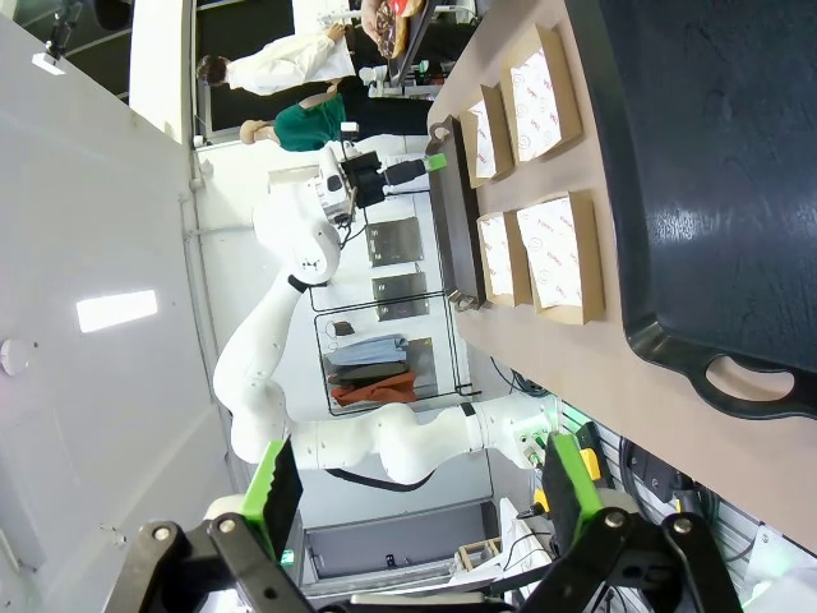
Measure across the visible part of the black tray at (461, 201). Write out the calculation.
Actual size ≈ 40.6 cm
Edge pixels: (442, 122), (470, 307)
Apparent size = √((470 - 442)² + (307 - 122)²) = 187 px
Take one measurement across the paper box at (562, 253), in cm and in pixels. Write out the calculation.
Actual size ≈ 14.5 cm
Edge pixels: (552, 197), (576, 323)
Apparent size = √((576 - 552)² + (323 - 197)²) = 128 px
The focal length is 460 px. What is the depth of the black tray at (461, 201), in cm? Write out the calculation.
Distance from the camera = focal length · actual size / apparent size = 460 · 40.6 / 187 = 99.9 cm
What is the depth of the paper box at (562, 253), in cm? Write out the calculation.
Distance from the camera = focal length · actual size / apparent size = 460 · 14.5 / 128 = 52.1 cm
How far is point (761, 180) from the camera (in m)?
0.228
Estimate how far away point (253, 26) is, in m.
3.669
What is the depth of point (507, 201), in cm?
69.4
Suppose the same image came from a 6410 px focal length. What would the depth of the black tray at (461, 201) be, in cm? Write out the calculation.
Distance from the camera = focal length · actual size / apparent size = 6410 · 40.6 / 187 = 1391.7 cm
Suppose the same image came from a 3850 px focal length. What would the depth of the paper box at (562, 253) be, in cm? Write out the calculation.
Distance from the camera = focal length · actual size / apparent size = 3850 · 14.5 / 128 = 436.1 cm
